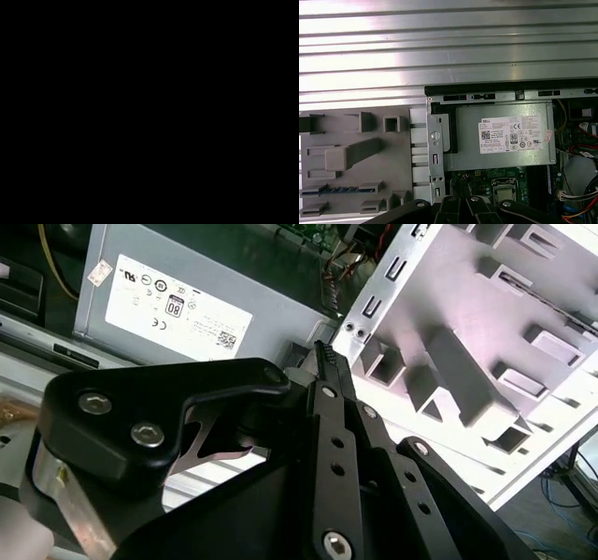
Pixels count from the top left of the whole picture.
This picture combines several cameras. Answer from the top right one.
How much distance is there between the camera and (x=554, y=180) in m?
0.353

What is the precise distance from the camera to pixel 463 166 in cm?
22.2

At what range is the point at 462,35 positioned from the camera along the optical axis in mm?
385

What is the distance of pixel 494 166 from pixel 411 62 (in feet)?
0.878

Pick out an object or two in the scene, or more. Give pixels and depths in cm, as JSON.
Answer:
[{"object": "grey moulded fixture", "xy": [350, 154], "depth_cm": 24.5}]

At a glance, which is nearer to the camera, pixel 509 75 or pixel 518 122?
pixel 518 122

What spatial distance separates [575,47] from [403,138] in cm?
40.9

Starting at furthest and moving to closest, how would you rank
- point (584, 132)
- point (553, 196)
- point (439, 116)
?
point (553, 196) > point (584, 132) > point (439, 116)

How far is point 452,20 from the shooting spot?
386 millimetres

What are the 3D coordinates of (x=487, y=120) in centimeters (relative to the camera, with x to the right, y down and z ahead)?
(4.8, 0.7, 22.4)

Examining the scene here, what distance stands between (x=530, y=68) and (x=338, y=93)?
0.400 meters

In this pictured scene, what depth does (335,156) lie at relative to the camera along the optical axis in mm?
231

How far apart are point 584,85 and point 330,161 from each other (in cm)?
32.4

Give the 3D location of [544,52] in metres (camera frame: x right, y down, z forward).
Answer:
(0.204, -0.132, 0.388)

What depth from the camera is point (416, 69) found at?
1.248 ft

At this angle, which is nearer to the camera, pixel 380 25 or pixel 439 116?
pixel 439 116

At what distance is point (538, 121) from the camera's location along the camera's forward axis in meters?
0.225

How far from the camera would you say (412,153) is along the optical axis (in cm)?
37.6
